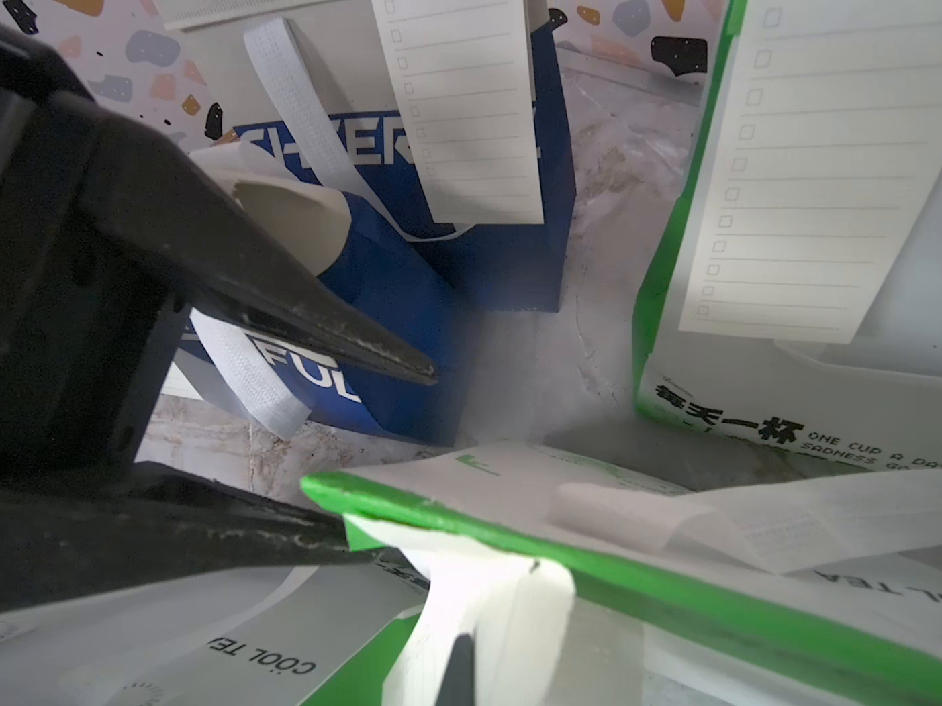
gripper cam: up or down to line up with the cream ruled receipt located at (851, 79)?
up
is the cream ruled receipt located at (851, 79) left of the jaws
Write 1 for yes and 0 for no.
0
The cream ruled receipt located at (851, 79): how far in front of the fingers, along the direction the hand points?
0.108 m
